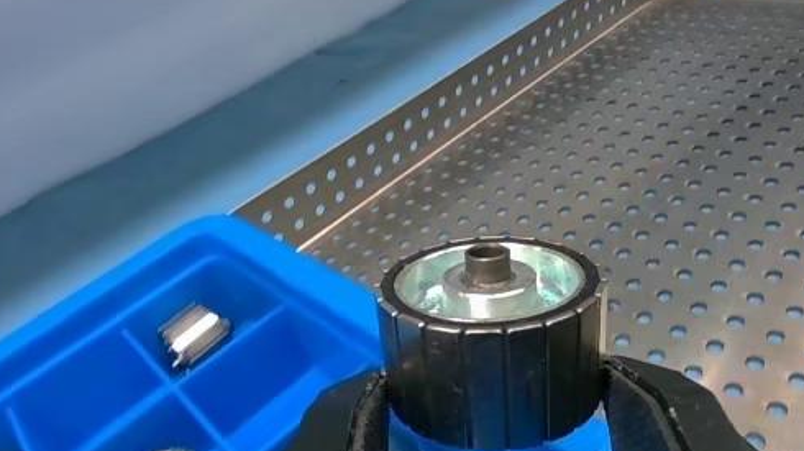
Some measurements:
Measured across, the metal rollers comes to 0.032 m.
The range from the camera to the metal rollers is 0.087 m.
